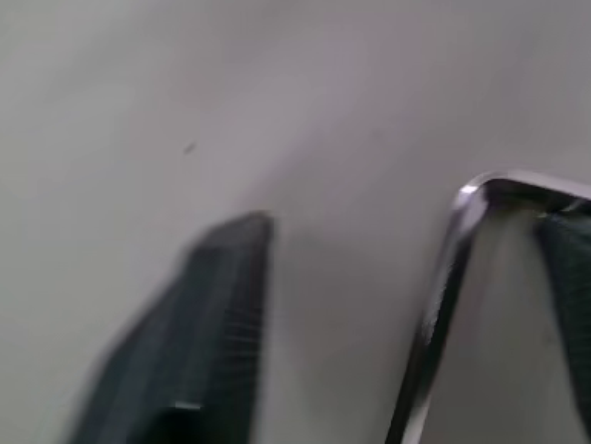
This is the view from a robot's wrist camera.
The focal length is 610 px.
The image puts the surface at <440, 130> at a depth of 104 millimeters.
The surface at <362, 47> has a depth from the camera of 111 millimeters.
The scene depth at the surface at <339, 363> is 98 millimeters.
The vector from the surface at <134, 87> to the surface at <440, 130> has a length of 59 millimeters.
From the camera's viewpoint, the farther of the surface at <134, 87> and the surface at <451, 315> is the surface at <134, 87>.
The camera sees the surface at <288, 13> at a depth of 116 millimeters.
